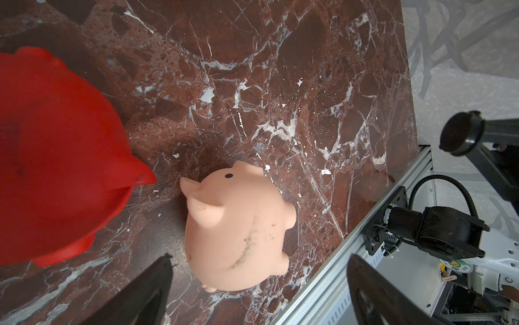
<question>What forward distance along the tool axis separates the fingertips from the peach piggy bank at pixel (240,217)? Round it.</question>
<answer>Looks like 5 centimetres.</answer>
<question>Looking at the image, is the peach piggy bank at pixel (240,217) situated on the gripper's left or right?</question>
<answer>Left.</answer>
